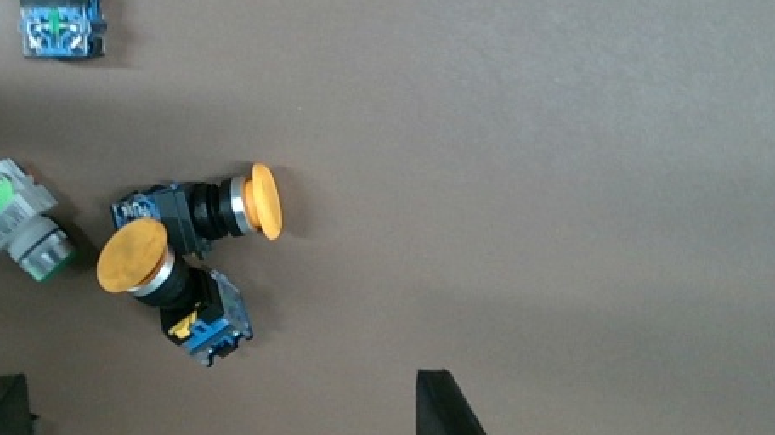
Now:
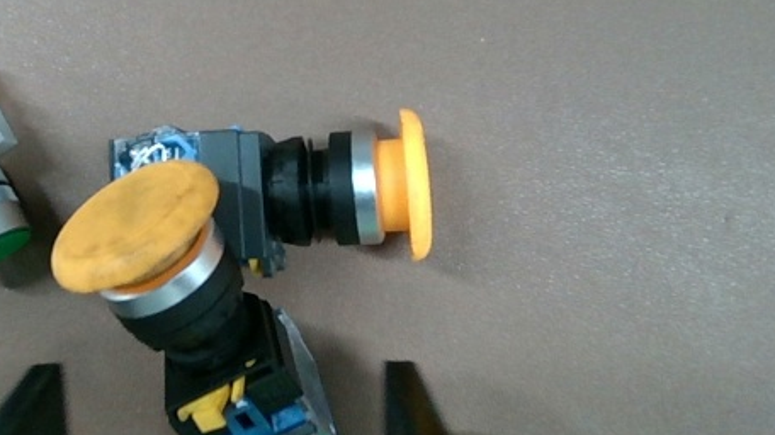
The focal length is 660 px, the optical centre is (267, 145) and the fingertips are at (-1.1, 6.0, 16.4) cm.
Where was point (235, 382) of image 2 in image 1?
[192, 314]
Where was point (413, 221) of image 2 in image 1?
[263, 225]
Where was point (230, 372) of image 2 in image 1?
[190, 309]
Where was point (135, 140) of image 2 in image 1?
[122, 203]
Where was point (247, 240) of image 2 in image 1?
[188, 243]
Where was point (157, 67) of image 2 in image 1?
[124, 147]
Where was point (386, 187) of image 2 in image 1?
[249, 208]
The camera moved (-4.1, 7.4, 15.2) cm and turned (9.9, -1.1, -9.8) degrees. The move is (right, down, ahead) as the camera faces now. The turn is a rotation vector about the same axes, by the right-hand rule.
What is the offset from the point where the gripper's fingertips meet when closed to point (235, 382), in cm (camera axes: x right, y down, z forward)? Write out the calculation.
Same point in image 1: (192, 314)
Lens distortion: small
With the camera's turn undone = (192, 314) rotated by (-9.9, 1.1, 9.8) degrees = (161, 426)
Parallax in x = 161 - 235 = -74 px
Pixels from centre = 161 - 267 = -106 px
Depth = (focal length × move right - pixels from centre × move ahead) / parallax = (660 × (-4.1) - (-106) × 15.2) / (-74) = (-2706 - (-1611.2)) / (-74) = -1094.8 / (-74) = 14.8 cm
Right of the camera = (x - centre x) × depth / focal length = (235 - 267) × 14.8 / 660 = -0.7 cm
Down from the camera = (y - centre y) × depth / focal length = (382 - 145) × 14.8 / 660 = 5.3 cm
Offset = (right, down, depth) - fingertips = (-0.7, 5.3, 14.8) - (-1.1, 6.0, 16.4) = (0.4, -0.7, -1.6) cm
If I closed now, would that point be between the fingertips? yes
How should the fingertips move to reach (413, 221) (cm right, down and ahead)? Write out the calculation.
Same point in image 1: (263, 225)
Lens distortion: small
With the camera's turn undone = (263, 225) rotated by (-9.9, 1.1, 9.8) degrees = (252, 343)
Parallax in x = 252 - 413 = -161 px
Pixels from centre = 252 - 267 = -15 px
Depth = (focal length × move right - pixels from centre × move ahead) / parallax = (660 × (-4.1) - (-15) × 15.2) / (-161) = (-2706 - (-228)) / (-161) = -2478 / (-161) = 15.4 cm
Right of the camera = (x - centre x) × depth / focal length = (413 - 267) × 15.4 / 660 = 3.4 cm
Down from the camera = (y - centre y) × depth / focal length = (221 - 145) × 15.4 / 660 = 1.8 cm
Offset = (right, down, depth) - fingertips = (3.4, 1.8, 15.4) - (-1.1, 6.0, 16.4) = (4.5, -4.2, -1.0) cm
If I closed now, would that point be between the fingertips? no
